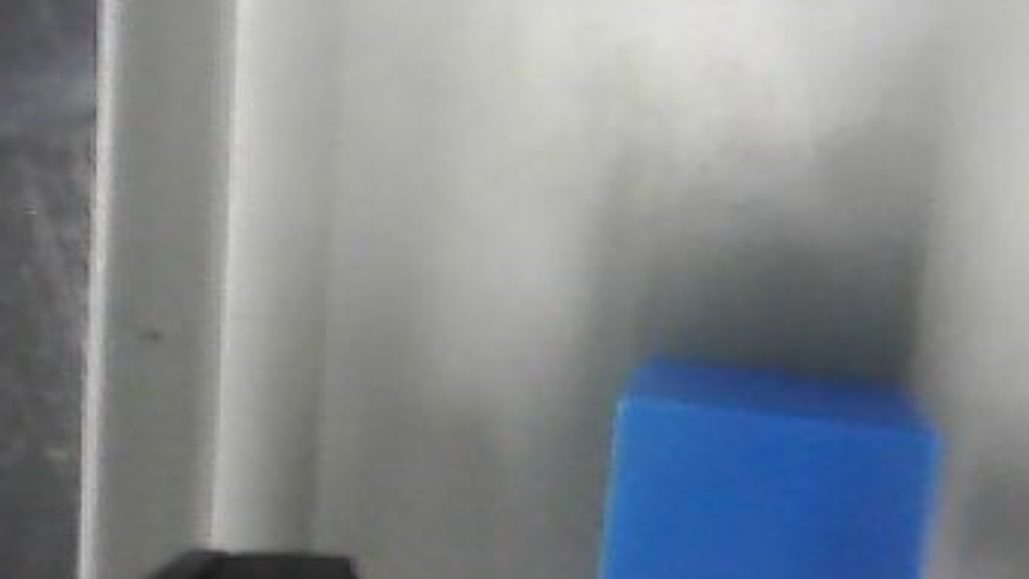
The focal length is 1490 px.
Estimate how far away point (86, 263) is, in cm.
19.9
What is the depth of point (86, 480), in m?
0.186
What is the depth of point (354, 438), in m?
0.195
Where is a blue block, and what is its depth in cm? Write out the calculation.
Pixel: (770, 553)
Opposite edges: (605, 531), (923, 566)
Apparent size = sqrt((923 - 605)**2 + (566 - 531)**2) = 320 px
Real size ~ 3.6 cm
Depth = focal length * real size / apparent size = 1490 * 3.6 / 320 = 16.8 cm
